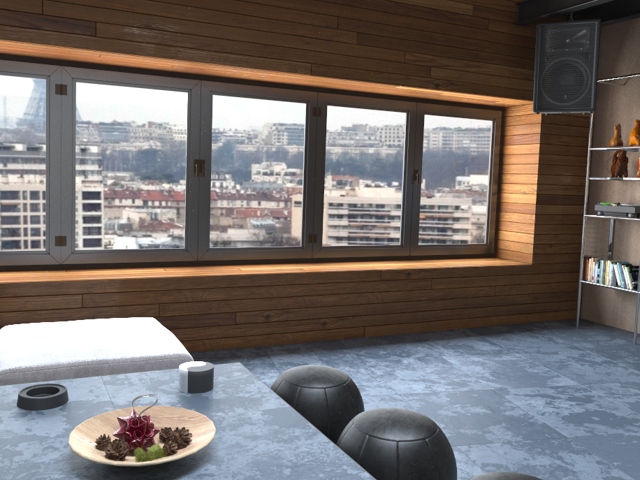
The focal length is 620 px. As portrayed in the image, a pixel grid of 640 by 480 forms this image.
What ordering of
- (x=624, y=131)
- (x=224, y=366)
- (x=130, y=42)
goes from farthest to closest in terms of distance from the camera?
(x=624, y=131), (x=130, y=42), (x=224, y=366)

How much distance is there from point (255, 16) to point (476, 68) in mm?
1934

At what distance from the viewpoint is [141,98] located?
438 centimetres

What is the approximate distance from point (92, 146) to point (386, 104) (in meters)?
2.41

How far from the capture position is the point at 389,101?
5.26 meters

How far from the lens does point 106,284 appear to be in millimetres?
3952

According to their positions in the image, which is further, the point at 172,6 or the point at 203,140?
the point at 203,140

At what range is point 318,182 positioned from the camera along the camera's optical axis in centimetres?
504

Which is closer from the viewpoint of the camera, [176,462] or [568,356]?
[176,462]

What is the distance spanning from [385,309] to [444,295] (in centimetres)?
57

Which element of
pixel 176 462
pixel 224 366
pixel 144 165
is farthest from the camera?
pixel 144 165

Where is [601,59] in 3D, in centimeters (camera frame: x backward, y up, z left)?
(-564, 164, -256)

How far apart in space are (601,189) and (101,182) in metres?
4.31

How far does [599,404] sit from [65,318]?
10.5 feet

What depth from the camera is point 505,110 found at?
5.82 m

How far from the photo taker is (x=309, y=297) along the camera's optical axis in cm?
460

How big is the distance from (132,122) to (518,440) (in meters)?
3.21

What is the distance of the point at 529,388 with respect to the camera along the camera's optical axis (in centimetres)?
377

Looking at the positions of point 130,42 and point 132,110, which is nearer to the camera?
point 130,42

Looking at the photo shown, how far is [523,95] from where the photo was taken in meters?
5.32

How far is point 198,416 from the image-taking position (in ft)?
6.13

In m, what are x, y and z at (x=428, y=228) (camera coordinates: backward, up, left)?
(-5.60, 0.11, -0.98)

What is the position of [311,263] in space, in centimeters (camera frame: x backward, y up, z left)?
(-504, -19, 7)
